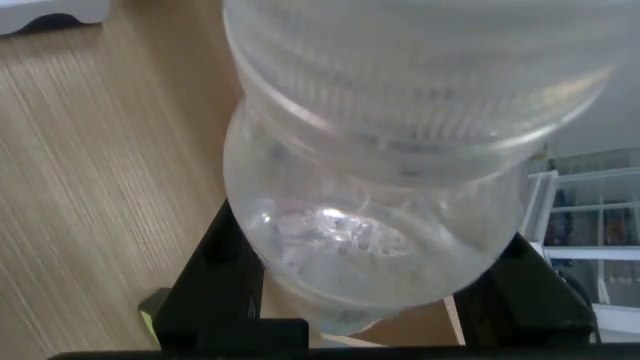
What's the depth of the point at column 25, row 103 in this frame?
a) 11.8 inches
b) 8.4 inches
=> a) 11.8 inches
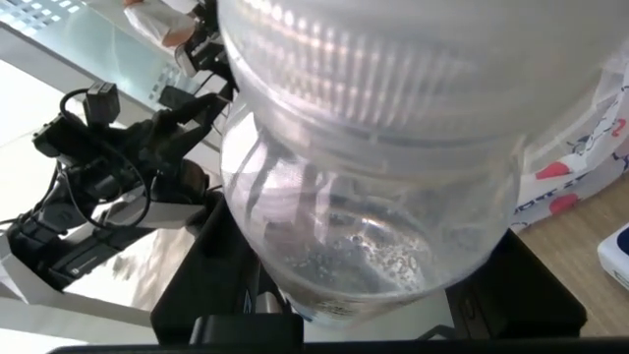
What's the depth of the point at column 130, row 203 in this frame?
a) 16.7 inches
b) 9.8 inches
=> a) 16.7 inches
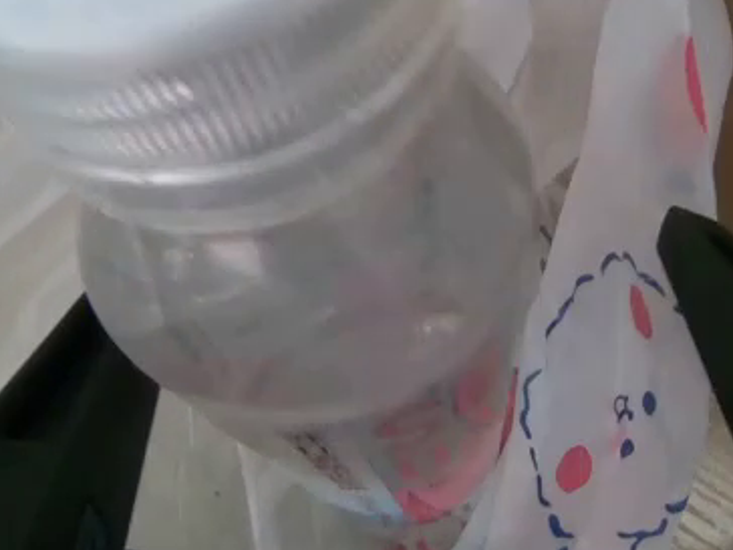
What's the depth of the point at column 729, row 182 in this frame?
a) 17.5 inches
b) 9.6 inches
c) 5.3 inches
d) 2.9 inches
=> b) 9.6 inches
